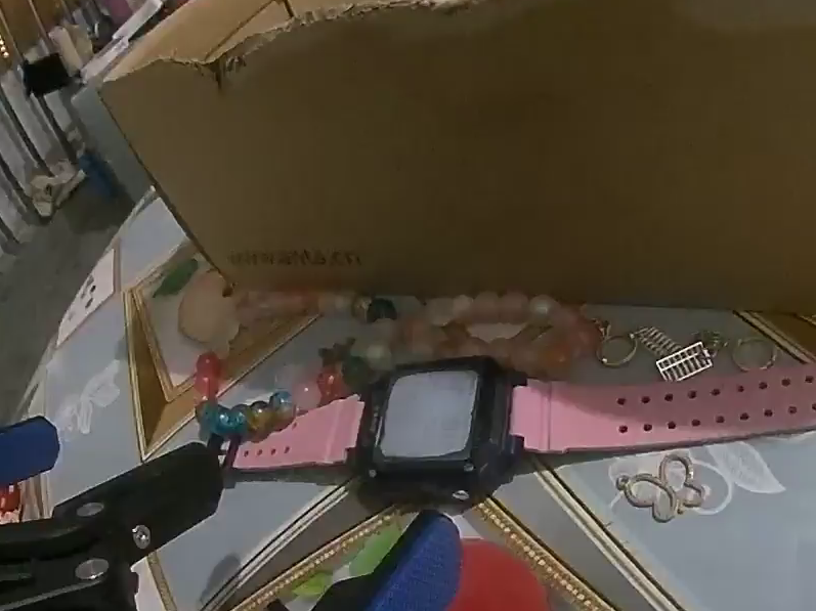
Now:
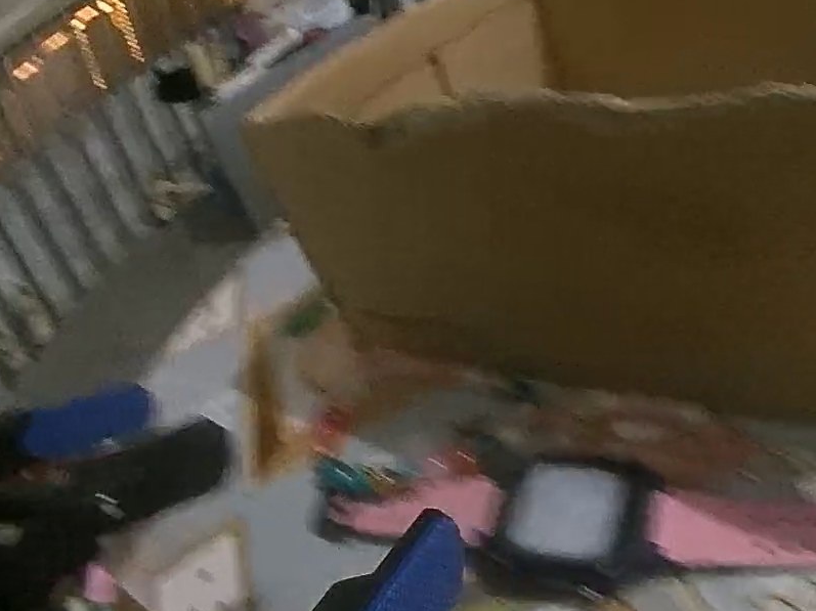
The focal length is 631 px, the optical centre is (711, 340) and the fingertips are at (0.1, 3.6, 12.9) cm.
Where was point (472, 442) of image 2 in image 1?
[340, 365]
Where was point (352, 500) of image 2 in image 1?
[234, 442]
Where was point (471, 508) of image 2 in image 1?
[343, 429]
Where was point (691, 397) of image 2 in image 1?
[543, 291]
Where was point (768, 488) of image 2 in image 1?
[626, 372]
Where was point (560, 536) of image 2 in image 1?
[426, 441]
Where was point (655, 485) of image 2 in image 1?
[516, 381]
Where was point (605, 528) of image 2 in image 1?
[468, 427]
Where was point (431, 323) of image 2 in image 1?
[295, 256]
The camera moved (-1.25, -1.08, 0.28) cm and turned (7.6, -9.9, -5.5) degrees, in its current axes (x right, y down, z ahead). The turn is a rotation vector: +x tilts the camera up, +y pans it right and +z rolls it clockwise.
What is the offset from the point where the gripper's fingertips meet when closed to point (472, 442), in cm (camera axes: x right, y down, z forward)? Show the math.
In image 1: (340, 365)
Lens distortion: too large to triangulate
Depth by eye ≈ 21.1 cm
Right of the camera ≈ -8.5 cm
Down from the camera ≈ 3.7 cm
From the fingertips = (right, down, depth) - fingertips = (-8.5, 3.7, 21.1) - (0.1, 3.6, 12.9) = (-8.6, 0.1, 8.2) cm
Would the fingertips close on that exact spot? no
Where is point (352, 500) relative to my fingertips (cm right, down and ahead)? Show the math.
In image 1: (234, 442)
Lens distortion: too large to triangulate
Depth by eye ≈ 19.1 cm
Right of the camera ≈ -12.6 cm
Down from the camera ≈ 5.7 cm
From the fingertips = (right, down, depth) - fingertips = (-12.6, 5.7, 19.1) - (0.1, 3.6, 12.9) = (-12.7, 2.1, 6.2) cm
Would the fingertips close on that exact spot? no
